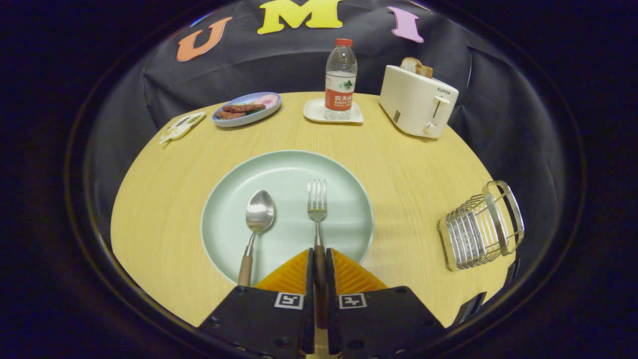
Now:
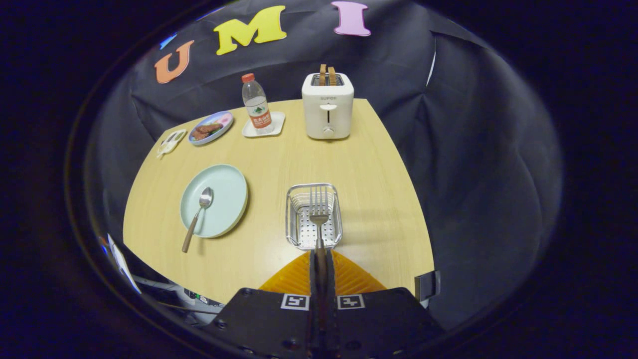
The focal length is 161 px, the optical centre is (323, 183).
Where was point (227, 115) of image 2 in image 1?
[270, 97]
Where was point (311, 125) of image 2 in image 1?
[412, 118]
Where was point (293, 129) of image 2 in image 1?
[376, 121]
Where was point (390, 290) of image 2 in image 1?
on the gripper
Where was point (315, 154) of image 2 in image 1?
[418, 152]
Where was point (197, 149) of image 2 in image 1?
[225, 133]
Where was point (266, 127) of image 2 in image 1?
[345, 112]
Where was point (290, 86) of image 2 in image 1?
hidden
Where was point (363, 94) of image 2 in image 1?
hidden
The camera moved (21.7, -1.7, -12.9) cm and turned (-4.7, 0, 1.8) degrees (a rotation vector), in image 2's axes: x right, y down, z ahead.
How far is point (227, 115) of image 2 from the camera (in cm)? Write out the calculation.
Same point in image 1: (270, 97)
Lens distortion: too large to triangulate
Depth by eye ≈ 51.5 cm
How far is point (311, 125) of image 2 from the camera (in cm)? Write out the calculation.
Same point in image 1: (412, 118)
Lens distortion: too large to triangulate
Depth by eye ≈ 39.1 cm
